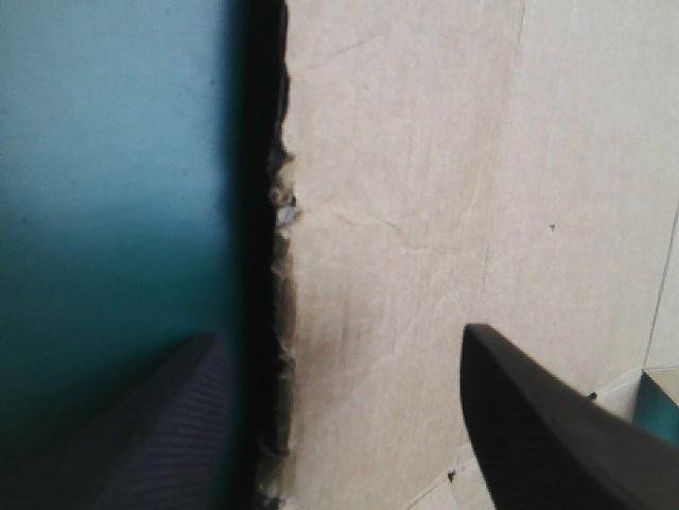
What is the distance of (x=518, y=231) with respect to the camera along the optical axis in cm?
18.0

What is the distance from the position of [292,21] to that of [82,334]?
2.77 inches

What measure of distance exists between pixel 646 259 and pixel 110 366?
0.25m

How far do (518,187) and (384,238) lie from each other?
62 millimetres

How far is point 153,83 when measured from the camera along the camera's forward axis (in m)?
0.09

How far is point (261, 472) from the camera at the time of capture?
5.27 inches

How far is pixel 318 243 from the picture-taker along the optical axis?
0.12m

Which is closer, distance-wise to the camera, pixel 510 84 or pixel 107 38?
pixel 107 38

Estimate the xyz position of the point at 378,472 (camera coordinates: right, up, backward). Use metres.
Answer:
(0.013, -0.075, -0.162)

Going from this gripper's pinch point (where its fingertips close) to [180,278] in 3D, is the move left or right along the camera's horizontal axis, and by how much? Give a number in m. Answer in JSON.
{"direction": "left", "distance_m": 0.033}

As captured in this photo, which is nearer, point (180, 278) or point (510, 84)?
point (180, 278)

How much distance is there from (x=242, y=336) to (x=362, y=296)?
1.33 inches

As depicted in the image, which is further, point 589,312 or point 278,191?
point 589,312

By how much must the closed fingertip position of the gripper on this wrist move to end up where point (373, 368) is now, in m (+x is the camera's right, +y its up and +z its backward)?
(0.009, -0.008, -0.027)

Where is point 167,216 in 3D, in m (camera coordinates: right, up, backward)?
(-0.032, 0.002, -0.100)

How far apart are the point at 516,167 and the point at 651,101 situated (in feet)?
0.30

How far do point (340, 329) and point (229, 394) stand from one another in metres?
0.03

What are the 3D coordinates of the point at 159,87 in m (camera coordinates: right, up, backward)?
(-0.031, 0.025, -0.094)

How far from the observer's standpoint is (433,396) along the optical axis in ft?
0.56

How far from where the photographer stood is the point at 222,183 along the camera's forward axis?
0.11m

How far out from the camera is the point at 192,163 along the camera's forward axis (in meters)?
0.10

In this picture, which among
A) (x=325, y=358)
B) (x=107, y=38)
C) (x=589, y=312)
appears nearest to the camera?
(x=107, y=38)

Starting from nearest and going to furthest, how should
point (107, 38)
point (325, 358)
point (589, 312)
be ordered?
point (107, 38)
point (325, 358)
point (589, 312)

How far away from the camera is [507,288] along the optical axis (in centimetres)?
18.5

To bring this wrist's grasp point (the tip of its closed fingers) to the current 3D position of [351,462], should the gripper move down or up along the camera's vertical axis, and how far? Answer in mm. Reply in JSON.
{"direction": "down", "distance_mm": 36}

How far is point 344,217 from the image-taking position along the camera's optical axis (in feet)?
0.41

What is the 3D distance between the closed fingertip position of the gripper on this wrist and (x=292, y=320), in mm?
16
